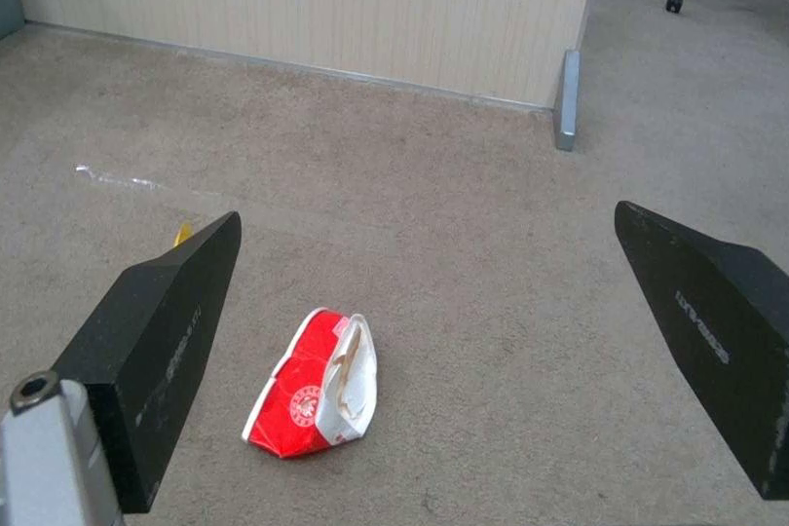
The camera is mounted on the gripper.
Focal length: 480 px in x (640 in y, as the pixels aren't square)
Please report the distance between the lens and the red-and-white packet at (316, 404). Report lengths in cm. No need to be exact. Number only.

48

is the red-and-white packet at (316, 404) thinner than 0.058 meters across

no

